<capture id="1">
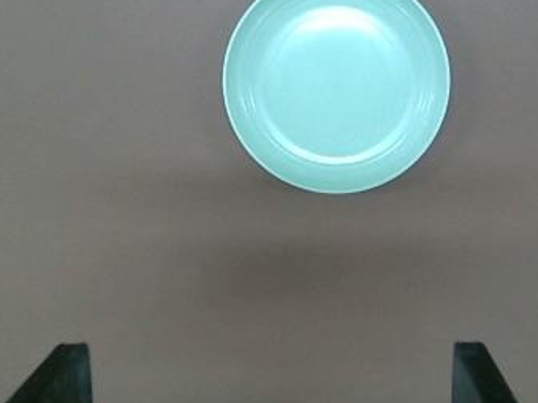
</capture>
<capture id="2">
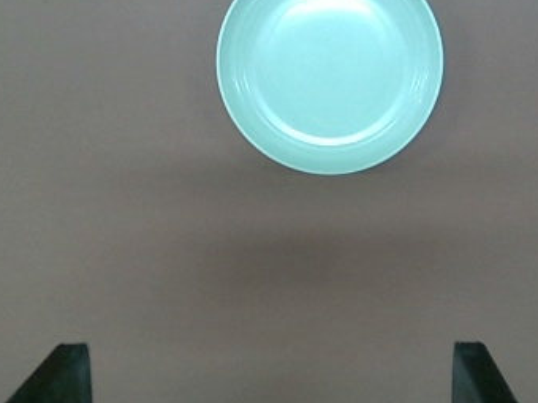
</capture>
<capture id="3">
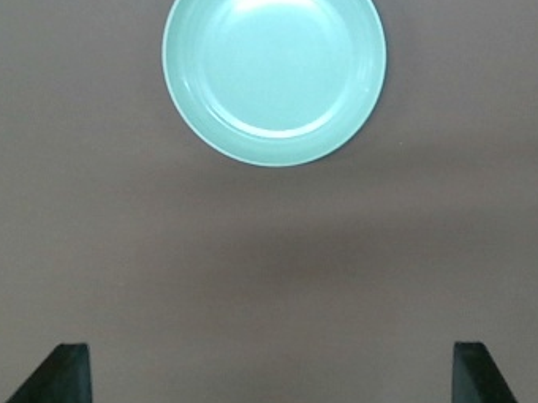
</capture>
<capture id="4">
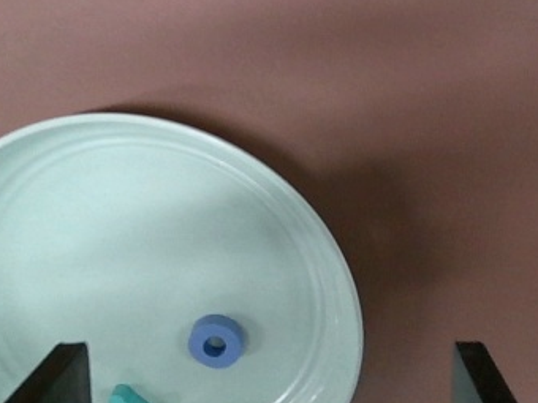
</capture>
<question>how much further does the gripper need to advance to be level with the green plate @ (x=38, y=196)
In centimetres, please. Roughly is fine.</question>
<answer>Roughly 11 cm.</answer>
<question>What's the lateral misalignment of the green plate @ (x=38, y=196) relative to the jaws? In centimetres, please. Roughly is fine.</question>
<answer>Left by 11 cm.</answer>
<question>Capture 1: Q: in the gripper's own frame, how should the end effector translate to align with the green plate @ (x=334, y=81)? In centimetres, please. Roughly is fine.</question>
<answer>Right by 3 cm; up by 7 cm.</answer>
